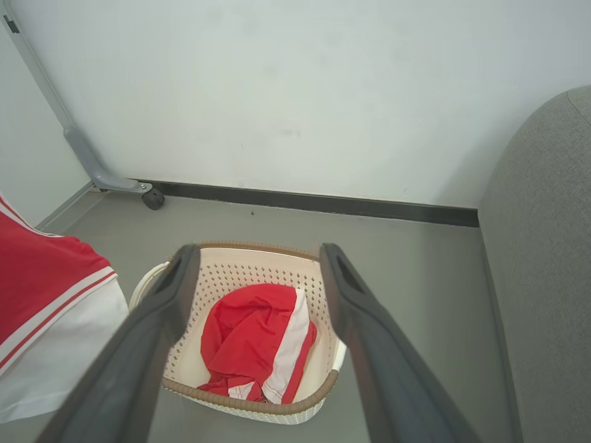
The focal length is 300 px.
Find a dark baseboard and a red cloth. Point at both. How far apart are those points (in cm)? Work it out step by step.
Dark baseboard: pixel (337, 205), depth ≈ 70.1 cm
Red cloth: pixel (258, 333), depth ≈ 49.1 cm
Offset in the image plane ≈ 30.0 cm
Depth offset = 70.1 − 49.1 = 21.0 cm
Distance = √(offset in the image plane² + depth offset²) = √(30.0² + 21.0²) = 36.6 cm
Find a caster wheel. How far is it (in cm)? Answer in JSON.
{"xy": [151, 197], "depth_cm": 81.0}
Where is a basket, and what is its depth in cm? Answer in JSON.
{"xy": [239, 265], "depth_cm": 51.8}
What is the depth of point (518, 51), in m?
0.40
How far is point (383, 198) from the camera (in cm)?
65.5
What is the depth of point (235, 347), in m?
0.49
